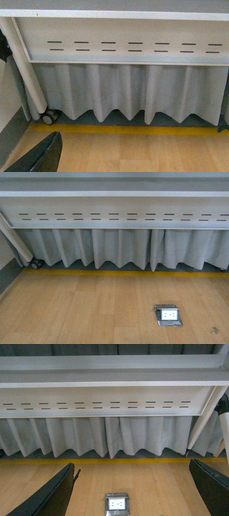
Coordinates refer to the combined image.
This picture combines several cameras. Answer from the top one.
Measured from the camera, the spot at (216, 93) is 802 millimetres away.
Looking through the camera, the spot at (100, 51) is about 774 millimetres away.
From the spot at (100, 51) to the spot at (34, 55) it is 236 millimetres.
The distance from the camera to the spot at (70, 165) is 767 millimetres.
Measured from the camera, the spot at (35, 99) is 874 millimetres away.
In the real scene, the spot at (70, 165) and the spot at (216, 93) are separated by 616 millimetres, point to point.
